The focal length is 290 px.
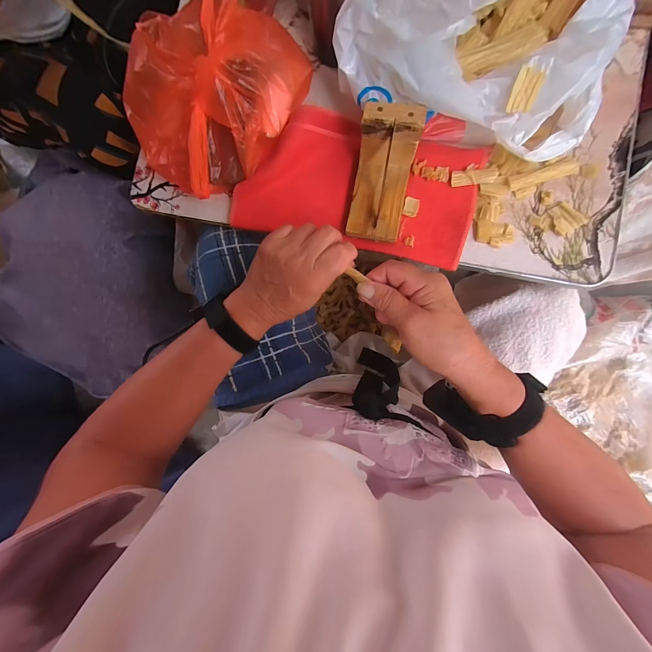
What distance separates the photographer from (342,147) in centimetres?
34.6

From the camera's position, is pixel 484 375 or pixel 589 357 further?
pixel 589 357

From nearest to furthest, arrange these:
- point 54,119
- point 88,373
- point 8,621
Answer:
point 8,621 < point 54,119 < point 88,373

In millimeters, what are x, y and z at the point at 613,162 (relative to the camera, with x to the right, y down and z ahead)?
(333, -189, 331)

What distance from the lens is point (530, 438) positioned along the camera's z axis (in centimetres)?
23.5

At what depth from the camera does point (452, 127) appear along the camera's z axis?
322mm

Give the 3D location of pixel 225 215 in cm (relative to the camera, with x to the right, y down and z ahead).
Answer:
(-12.9, -14.2, 36.9)

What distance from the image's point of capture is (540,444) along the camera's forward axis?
234mm

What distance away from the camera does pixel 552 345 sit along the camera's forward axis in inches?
13.79

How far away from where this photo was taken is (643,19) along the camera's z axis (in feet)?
1.095

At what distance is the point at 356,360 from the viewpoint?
21.27 inches

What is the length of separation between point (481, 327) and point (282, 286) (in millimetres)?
283

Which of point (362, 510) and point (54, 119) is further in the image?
point (54, 119)

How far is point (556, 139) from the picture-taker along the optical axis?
0.303m

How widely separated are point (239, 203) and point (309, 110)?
0.134m

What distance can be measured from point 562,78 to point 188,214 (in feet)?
1.364

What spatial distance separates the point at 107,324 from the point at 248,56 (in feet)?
1.646

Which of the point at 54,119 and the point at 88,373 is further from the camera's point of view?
the point at 88,373

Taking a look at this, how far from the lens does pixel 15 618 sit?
0.140 meters

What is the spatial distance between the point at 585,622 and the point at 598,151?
1.447 feet

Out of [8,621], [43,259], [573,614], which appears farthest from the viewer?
[43,259]

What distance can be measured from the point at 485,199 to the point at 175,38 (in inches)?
15.40

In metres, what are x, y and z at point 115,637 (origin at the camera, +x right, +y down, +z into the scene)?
(-0.092, 0.137, 0.125)
